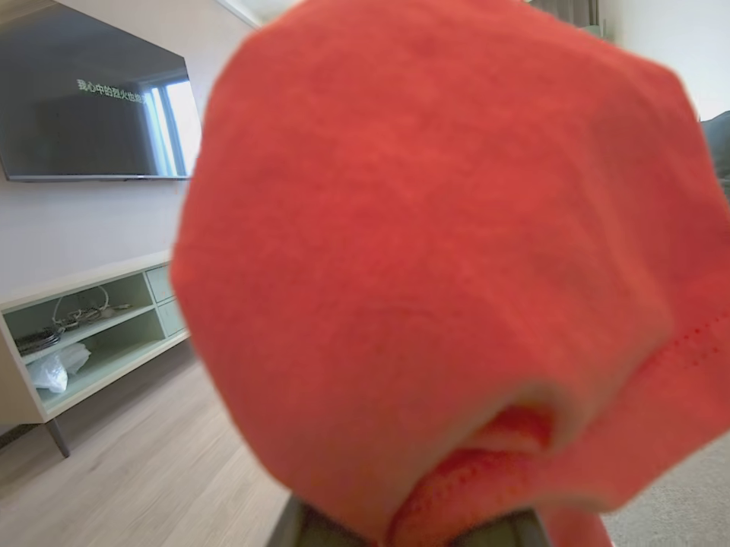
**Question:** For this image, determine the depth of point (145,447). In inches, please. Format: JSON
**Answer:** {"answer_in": 47.5}

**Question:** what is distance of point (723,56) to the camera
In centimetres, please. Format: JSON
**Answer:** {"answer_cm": 164.0}

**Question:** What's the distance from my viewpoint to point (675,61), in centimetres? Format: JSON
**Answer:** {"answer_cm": 201.4}

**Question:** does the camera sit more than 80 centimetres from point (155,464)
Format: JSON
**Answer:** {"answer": true}

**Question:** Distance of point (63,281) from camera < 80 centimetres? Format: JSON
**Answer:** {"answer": false}

